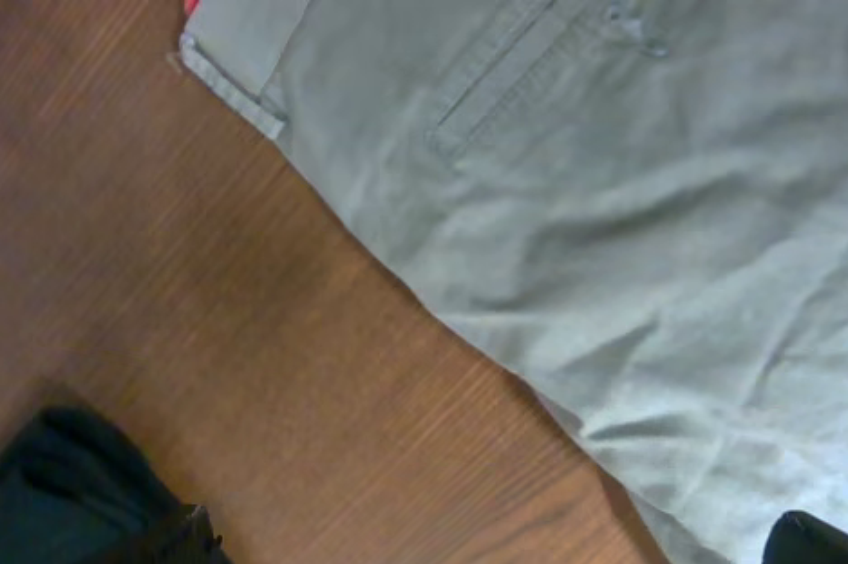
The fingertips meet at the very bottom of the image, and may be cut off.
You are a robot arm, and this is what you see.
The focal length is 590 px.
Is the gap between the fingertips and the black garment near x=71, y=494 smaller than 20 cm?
Nope.
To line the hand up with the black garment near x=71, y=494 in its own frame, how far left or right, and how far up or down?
19.1 cm to the left / 11.0 cm down.
